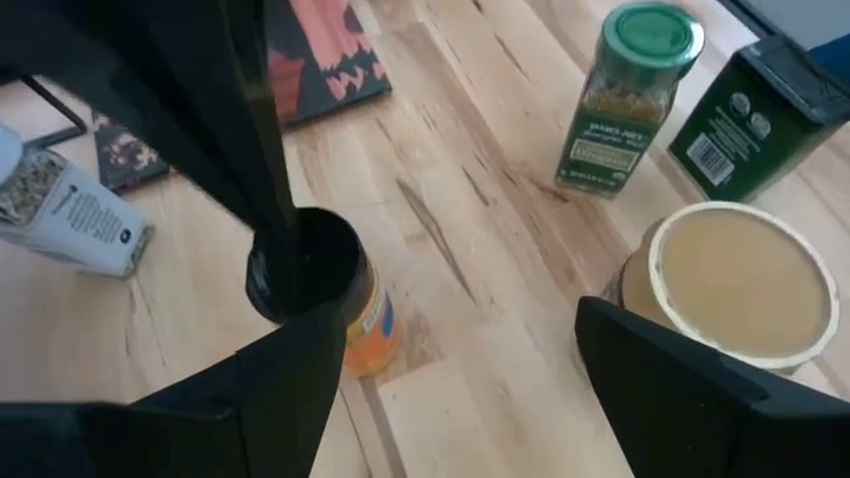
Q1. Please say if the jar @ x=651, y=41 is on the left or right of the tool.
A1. right

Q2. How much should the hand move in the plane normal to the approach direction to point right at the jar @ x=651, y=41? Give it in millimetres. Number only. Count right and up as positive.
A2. (89, 75)

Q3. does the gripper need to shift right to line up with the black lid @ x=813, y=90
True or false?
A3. True

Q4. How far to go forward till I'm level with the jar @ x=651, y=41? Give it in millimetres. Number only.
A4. 115

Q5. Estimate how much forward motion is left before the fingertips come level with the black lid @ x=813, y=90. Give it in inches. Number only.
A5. 4.8

